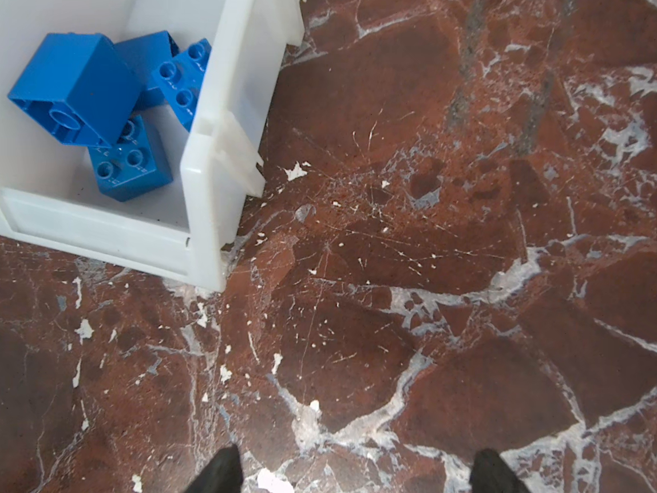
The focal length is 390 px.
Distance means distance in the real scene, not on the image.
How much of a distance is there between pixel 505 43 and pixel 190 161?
0.195 metres

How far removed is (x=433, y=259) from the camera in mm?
211

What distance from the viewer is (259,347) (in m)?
0.213

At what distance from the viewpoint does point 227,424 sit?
0.685 feet

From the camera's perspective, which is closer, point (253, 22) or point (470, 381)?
point (253, 22)

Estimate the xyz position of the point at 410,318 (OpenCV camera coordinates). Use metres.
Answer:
(0.045, 0.036, 0.207)

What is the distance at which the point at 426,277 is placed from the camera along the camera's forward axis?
8.26 inches

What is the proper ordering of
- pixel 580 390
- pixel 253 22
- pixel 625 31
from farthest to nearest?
pixel 625 31 → pixel 580 390 → pixel 253 22

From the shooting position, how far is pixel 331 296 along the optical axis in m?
0.213

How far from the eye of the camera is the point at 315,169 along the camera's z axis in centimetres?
22.5

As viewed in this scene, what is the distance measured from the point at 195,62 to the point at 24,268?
0.151 m

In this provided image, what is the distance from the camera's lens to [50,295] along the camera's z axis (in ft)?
0.752

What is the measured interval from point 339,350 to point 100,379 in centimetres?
13.1

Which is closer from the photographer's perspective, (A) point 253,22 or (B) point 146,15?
(A) point 253,22

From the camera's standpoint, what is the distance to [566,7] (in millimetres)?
225

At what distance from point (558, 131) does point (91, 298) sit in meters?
0.281

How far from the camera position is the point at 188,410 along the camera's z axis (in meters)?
0.212

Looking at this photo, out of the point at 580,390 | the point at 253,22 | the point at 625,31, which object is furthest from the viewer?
the point at 625,31

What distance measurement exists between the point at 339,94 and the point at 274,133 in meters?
0.044

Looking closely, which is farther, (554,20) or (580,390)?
(554,20)

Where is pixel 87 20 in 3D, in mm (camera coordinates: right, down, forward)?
(-130, -115, 219)

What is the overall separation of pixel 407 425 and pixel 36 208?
0.673 feet

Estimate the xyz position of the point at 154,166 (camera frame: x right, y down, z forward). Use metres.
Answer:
(-0.091, -0.040, 0.211)
